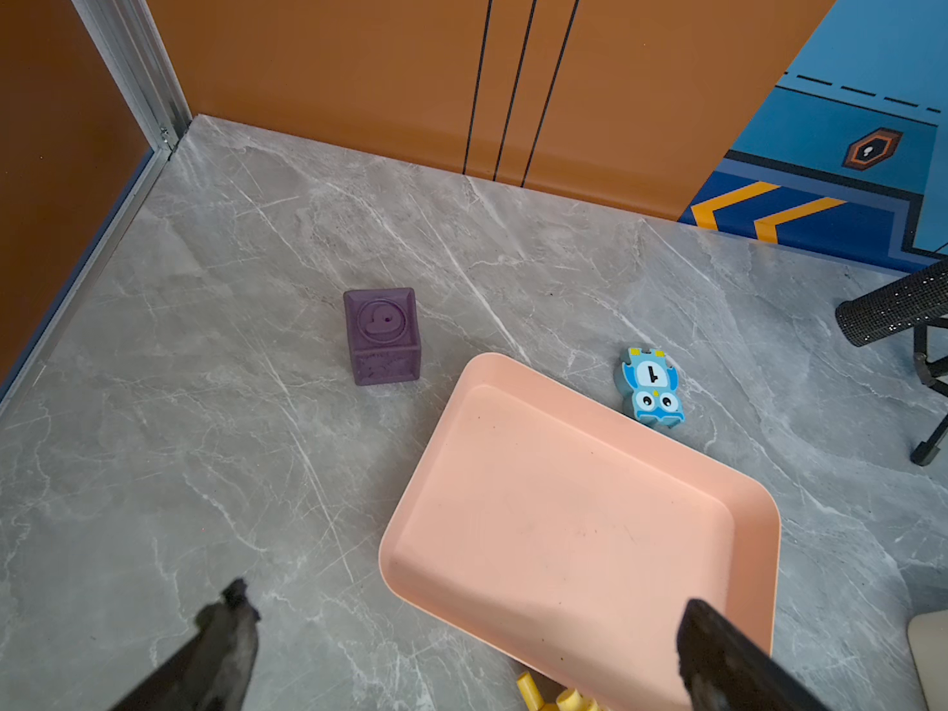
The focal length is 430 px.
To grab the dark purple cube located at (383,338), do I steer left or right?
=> left
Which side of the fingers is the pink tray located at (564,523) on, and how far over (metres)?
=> right: 0.074 metres
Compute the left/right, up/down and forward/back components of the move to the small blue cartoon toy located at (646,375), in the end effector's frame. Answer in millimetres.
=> right: 158 millimetres, down: 88 millimetres, forward: 290 millimetres
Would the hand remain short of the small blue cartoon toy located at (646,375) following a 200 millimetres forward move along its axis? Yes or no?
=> yes
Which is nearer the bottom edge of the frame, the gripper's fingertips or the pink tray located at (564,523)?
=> the gripper's fingertips
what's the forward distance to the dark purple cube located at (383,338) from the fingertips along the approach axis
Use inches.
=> 9.8 inches
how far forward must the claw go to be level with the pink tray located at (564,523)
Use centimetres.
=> 19.7 centimetres
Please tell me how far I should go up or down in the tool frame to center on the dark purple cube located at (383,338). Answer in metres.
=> down: 0.037 metres
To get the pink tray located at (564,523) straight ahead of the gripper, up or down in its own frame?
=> down
